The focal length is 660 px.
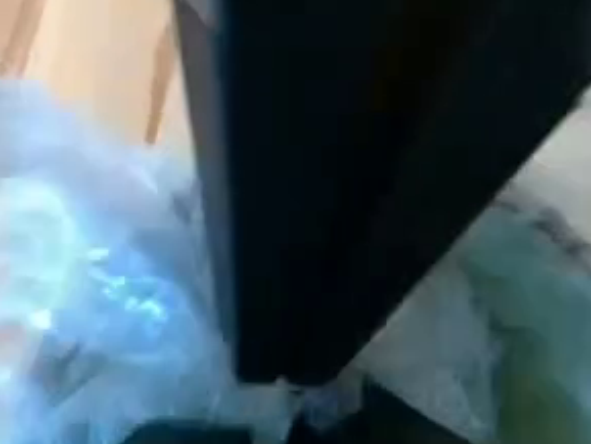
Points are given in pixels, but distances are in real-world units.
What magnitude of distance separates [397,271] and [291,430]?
0.033 meters

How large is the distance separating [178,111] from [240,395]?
0.139 m

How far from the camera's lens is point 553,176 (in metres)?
0.207

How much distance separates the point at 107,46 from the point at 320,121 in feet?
0.559

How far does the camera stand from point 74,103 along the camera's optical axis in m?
0.199

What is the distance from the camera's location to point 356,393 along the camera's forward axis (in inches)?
3.18

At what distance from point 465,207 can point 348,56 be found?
1.8cm

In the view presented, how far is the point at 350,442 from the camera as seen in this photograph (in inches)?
2.74

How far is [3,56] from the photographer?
0.650 feet

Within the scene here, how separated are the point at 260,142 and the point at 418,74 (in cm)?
1.2

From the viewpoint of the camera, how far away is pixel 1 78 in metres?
0.197

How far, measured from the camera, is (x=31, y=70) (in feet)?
0.651

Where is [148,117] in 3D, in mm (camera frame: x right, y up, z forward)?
(-45, 32, 201)

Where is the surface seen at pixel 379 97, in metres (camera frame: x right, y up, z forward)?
(0.006, 0.009, 0.049)

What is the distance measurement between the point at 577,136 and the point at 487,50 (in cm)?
17.9

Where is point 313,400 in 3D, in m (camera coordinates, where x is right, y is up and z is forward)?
(0.002, -0.021, 0.078)

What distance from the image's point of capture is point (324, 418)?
0.251ft

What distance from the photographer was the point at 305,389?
3.14 inches
